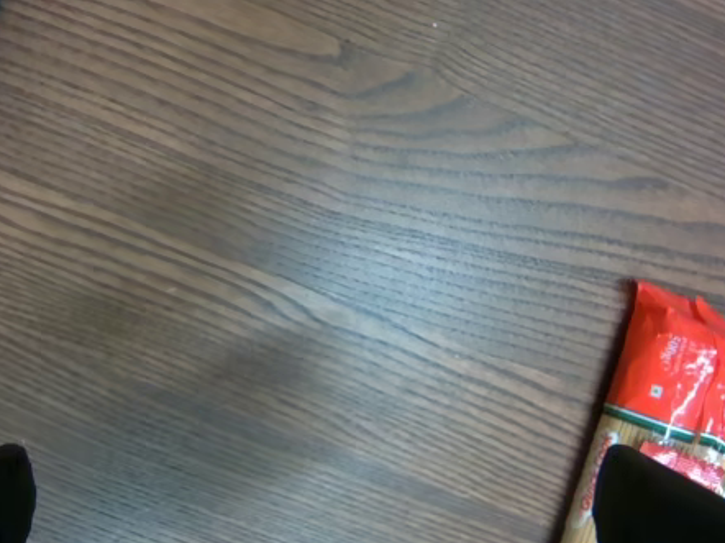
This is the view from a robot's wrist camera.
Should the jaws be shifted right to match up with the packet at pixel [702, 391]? yes
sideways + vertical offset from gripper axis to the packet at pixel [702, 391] right: 188 millimeters and down: 81 millimeters
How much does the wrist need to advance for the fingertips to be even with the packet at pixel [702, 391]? roughly 131 millimeters
